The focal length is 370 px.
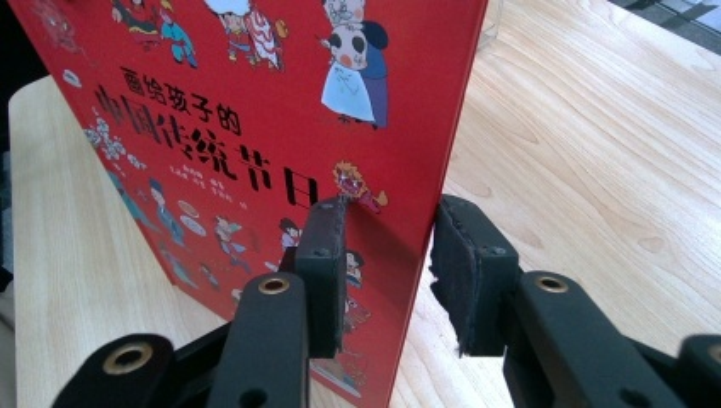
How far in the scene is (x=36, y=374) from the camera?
0.248 m

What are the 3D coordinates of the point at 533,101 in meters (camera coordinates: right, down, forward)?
(0.150, -0.088, 0.318)

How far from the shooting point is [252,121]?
0.339ft

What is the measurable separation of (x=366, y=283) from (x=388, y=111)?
69 millimetres

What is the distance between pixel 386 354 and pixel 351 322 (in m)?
0.021

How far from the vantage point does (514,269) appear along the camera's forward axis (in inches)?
2.86

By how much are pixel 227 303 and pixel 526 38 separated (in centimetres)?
35.9

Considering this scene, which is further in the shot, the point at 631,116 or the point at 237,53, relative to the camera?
the point at 631,116

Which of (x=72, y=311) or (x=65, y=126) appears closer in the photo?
(x=72, y=311)

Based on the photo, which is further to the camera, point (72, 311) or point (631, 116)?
point (631, 116)

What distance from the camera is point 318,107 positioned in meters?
0.088

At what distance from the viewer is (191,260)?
22.3 cm

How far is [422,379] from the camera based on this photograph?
0.217 meters

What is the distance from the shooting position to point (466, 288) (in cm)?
7.7

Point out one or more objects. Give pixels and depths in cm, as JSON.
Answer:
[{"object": "red book", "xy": [255, 128], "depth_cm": 10.5}]

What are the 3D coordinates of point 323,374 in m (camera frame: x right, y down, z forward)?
(-0.021, 0.099, 0.212)

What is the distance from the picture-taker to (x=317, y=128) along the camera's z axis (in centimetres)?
9.2

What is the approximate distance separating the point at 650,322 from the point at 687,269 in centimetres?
4.6
